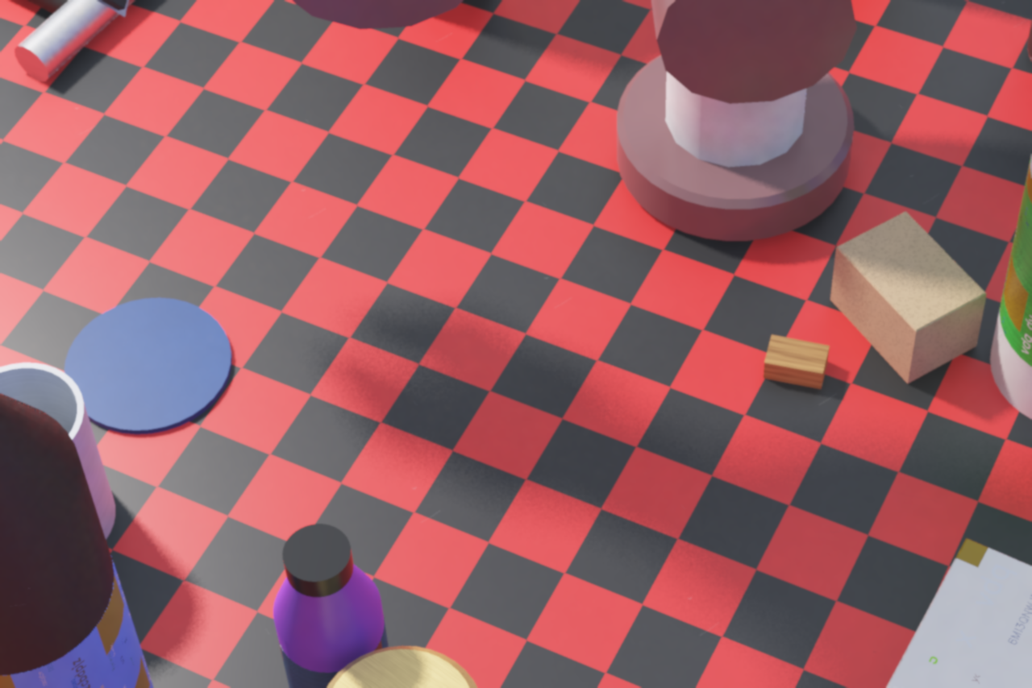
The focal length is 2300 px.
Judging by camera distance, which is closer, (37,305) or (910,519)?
(910,519)

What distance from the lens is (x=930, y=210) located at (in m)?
1.32

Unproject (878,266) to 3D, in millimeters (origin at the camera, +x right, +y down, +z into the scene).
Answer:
(194, -42, 1231)

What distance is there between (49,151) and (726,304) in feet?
1.36

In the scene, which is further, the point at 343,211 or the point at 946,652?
the point at 343,211

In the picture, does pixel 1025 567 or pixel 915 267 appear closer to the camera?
pixel 1025 567

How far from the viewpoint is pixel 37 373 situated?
115.6 centimetres

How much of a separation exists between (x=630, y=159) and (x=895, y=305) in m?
0.18

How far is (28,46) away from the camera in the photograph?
1.39 meters

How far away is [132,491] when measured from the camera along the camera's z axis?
1215mm

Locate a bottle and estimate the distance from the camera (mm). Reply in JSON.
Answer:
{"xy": [325, 607], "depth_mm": 1014}

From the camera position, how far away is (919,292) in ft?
4.00

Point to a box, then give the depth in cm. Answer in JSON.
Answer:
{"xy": [907, 296], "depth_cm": 121.8}

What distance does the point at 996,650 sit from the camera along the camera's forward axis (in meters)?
1.09

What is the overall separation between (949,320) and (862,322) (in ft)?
0.18

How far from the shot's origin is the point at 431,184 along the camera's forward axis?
4.402 feet

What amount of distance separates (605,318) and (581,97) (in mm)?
171

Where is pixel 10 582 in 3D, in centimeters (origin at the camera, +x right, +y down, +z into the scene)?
(-20.2, 9.5, 92.0)

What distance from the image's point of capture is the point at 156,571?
3.884 feet
